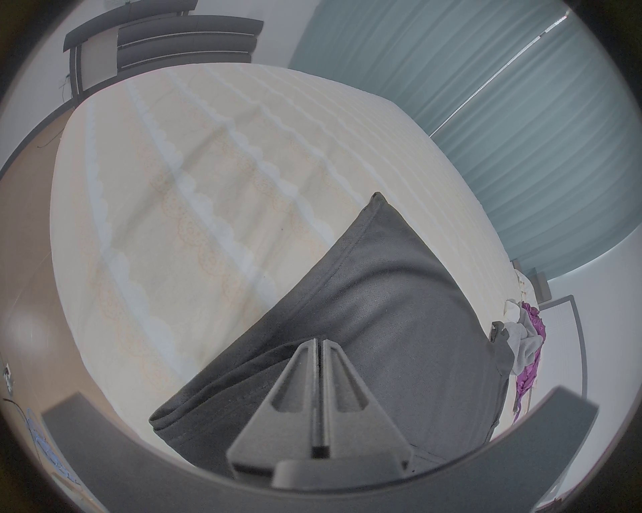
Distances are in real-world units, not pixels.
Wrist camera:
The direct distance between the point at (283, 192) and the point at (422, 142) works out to 0.782 m.
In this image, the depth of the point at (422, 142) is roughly 0.599 m.
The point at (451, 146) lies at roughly 0.974 m from the camera.
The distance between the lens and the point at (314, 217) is 0.165 m.
